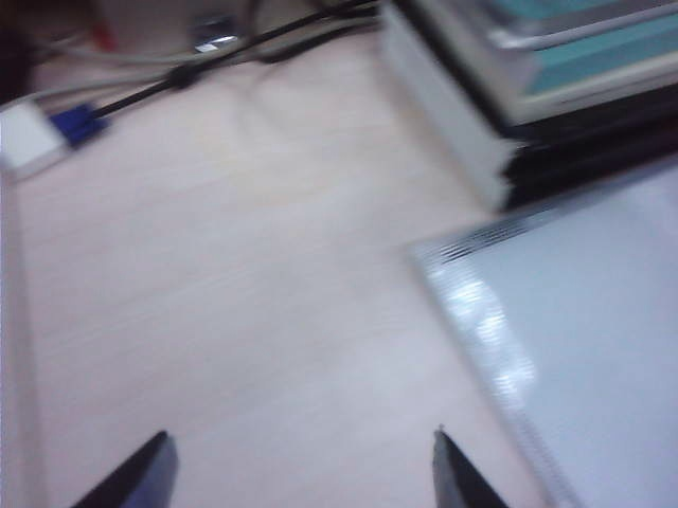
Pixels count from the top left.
At what distance from the camera does point (134, 416) appear?
A) 21.1 inches B) 10.5 inches C) 14.9 inches
B
Taking depth into account, what's the distance between point (428, 330) and point (222, 348)?
A) 8.0 inches B) 12.9 inches C) 20.6 inches D) 5.0 inches
D
How far back from the lens is point (470, 417)?
A) 7.3 inches B) 10.9 inches
B
